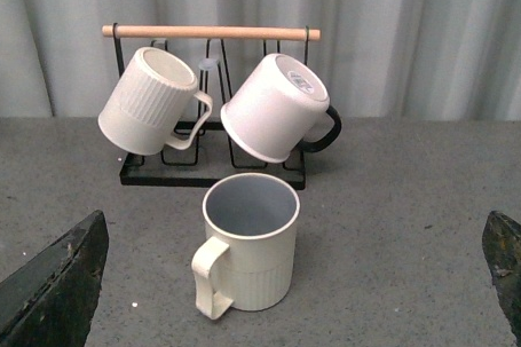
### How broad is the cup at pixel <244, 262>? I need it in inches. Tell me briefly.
The physical width of the cup at pixel <244, 262> comes out to 3.0 in.

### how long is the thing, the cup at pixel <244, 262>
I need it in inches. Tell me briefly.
Measured along its longest side, the cup at pixel <244, 262> is about 4.7 in.

